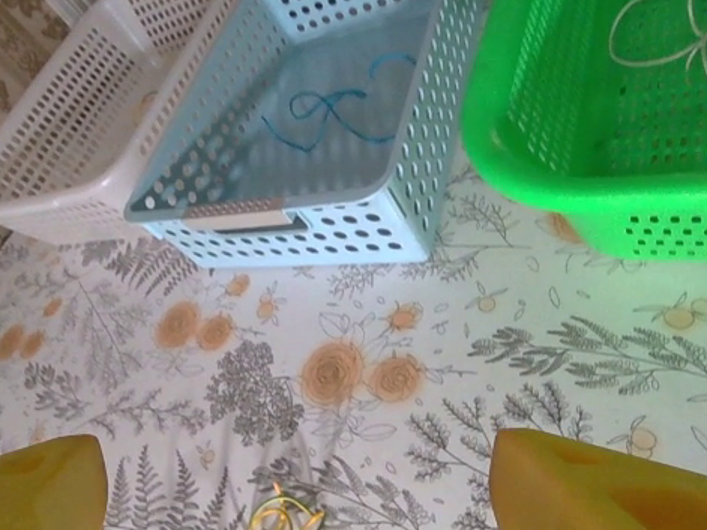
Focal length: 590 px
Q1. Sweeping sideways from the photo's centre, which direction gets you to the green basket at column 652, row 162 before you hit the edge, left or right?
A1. Right

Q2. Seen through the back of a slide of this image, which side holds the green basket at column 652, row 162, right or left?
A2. Left

